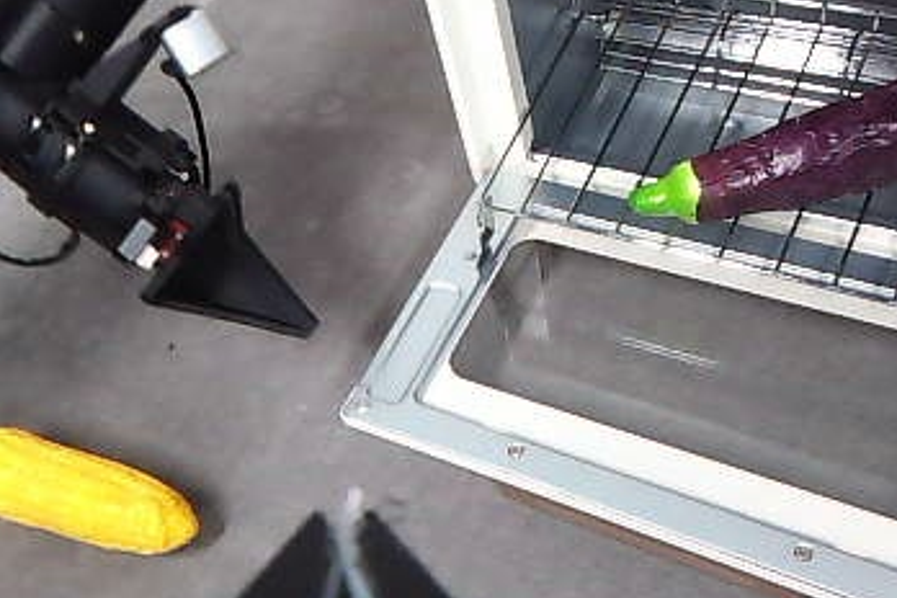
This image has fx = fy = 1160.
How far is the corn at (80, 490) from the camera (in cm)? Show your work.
True size ≈ 3.9 cm
Edges: (66, 534), (92, 455)
Size in pixels = √((92 - 66)² + (534 - 455)²) = 83 px
Distance from the camera = focal length × true size / size in pixels = 1160 × 3.9 / 83 = 54.5 cm
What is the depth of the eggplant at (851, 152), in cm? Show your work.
True size ≈ 3.7 cm
Edges: (834, 103), (864, 188)
Size in pixels = √((864 - 834)² + (188 - 103)²) = 90 px
Distance from the camera = focal length × true size / size in pixels = 1160 × 3.7 / 90 = 47.7 cm
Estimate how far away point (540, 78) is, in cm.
56.6
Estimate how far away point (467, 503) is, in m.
0.545
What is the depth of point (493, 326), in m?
0.595
